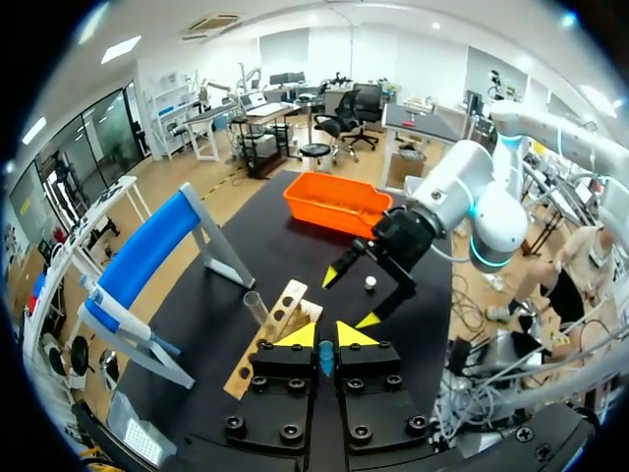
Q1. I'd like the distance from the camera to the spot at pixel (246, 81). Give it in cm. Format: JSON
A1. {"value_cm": 214.6}

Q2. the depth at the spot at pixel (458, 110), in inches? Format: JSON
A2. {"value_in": 126.1}

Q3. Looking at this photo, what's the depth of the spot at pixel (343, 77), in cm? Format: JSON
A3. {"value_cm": 339.2}

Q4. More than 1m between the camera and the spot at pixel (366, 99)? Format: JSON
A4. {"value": true}

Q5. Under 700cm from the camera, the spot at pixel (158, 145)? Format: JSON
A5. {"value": true}

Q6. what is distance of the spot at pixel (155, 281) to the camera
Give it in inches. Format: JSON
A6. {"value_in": 52.0}

